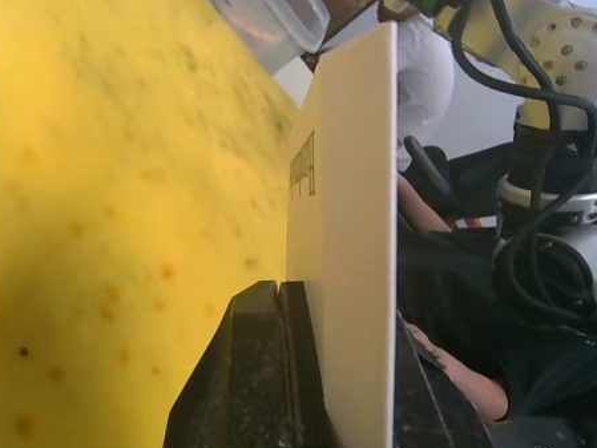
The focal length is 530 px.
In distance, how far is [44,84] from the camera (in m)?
0.189

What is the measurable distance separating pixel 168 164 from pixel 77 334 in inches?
4.29

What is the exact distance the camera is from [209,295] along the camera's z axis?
20.5cm

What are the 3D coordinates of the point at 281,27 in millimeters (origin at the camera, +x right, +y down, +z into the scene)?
(-14, -150, 410)

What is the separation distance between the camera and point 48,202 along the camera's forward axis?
0.159 m

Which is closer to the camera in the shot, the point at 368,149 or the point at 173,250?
the point at 368,149

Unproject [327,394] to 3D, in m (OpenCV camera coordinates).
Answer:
(0.003, 0.020, 0.060)

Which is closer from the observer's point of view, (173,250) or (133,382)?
(133,382)

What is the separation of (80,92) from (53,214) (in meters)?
0.069

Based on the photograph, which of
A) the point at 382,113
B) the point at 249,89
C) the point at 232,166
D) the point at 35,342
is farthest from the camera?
the point at 249,89

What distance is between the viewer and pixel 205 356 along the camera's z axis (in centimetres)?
7.2

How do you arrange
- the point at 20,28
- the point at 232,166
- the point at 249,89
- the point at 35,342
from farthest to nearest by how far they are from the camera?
the point at 249,89, the point at 232,166, the point at 20,28, the point at 35,342

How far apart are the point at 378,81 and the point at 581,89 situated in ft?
0.995

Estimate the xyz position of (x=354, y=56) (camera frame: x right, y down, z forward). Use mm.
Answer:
(7, -21, 69)

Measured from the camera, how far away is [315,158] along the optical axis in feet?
0.243

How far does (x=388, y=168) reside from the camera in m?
0.062

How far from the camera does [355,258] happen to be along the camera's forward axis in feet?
0.201

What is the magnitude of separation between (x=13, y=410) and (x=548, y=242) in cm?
34.1

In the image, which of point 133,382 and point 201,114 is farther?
point 201,114

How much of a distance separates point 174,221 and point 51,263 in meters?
0.071

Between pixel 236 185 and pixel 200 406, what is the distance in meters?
0.221

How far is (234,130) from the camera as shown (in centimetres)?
31.7

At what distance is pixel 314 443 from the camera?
5.9 centimetres
